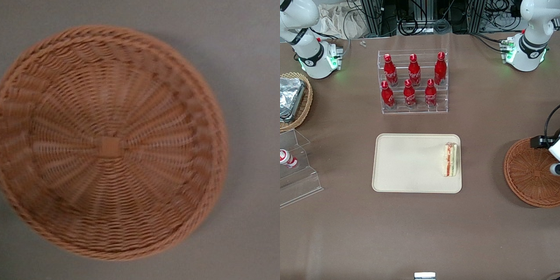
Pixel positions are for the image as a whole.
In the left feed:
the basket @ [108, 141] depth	0.459m
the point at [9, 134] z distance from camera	0.444m
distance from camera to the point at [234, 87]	0.438m
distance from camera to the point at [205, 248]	0.490m
